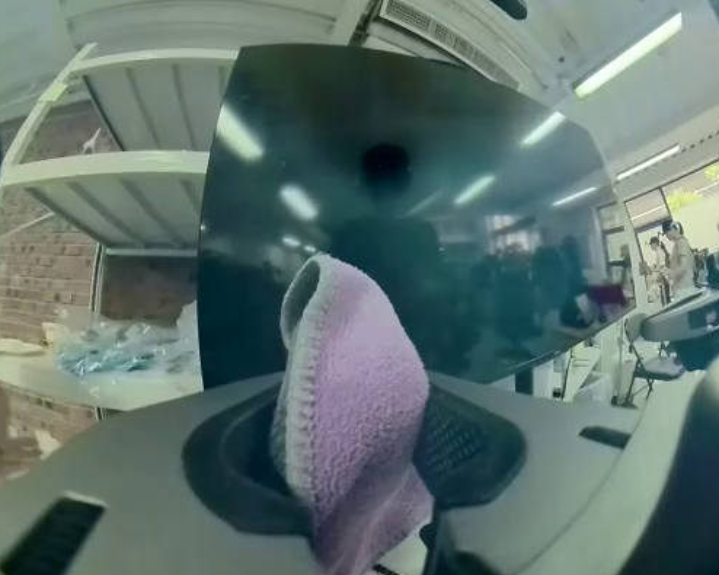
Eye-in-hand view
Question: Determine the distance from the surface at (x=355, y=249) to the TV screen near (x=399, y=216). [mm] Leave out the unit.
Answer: 84

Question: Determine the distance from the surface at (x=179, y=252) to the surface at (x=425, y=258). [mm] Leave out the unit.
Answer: 910

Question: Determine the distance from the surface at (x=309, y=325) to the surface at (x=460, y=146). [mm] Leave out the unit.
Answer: 435

